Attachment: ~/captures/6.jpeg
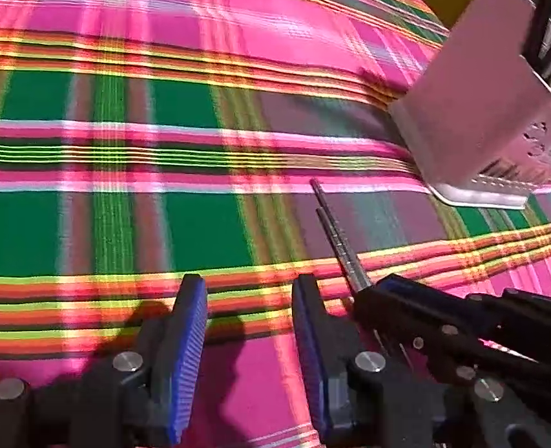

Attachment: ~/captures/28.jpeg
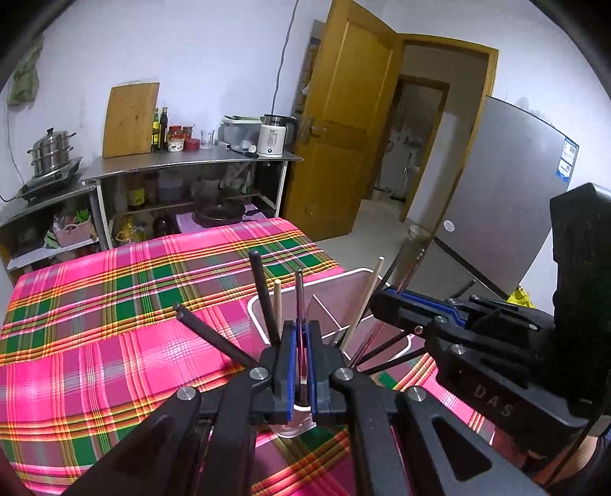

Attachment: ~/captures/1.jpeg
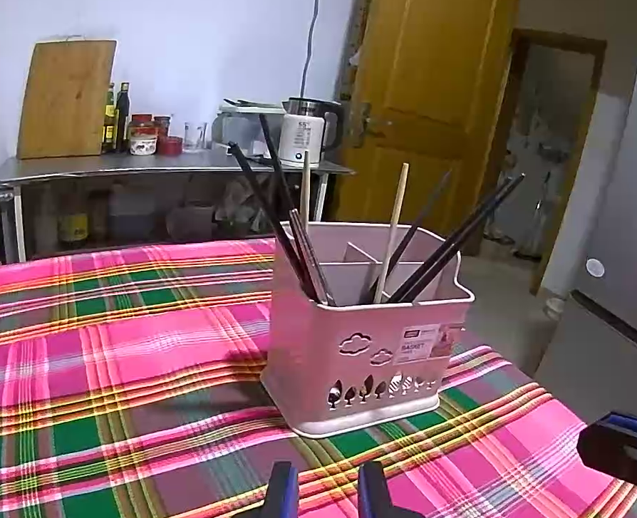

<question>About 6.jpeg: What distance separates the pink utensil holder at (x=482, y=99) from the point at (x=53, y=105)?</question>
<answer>Around 248 millimeters.</answer>
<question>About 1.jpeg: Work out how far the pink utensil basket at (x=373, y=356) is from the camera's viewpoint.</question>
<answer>Around 315 millimeters.</answer>
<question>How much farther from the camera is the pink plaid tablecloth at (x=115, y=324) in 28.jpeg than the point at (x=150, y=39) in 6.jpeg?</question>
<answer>45 millimeters.</answer>
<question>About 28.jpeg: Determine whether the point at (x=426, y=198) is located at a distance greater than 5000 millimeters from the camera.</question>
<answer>No.</answer>
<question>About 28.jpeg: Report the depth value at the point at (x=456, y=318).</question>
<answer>Around 114 millimeters.</answer>
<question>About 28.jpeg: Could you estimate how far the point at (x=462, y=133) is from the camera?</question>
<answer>Around 1876 millimeters.</answer>
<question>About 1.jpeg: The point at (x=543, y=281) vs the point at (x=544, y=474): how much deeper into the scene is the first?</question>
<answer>Around 2667 millimeters.</answer>
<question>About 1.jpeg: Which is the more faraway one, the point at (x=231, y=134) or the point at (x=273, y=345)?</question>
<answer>The point at (x=231, y=134).</answer>
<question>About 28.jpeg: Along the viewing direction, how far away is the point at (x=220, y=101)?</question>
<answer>Around 1153 millimeters.</answer>
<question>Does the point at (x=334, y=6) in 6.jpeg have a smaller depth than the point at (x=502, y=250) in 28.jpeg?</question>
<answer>Yes.</answer>
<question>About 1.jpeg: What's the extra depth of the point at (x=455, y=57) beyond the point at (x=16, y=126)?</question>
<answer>Around 440 millimeters.</answer>
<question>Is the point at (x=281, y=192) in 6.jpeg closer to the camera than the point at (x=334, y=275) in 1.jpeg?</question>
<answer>Yes.</answer>
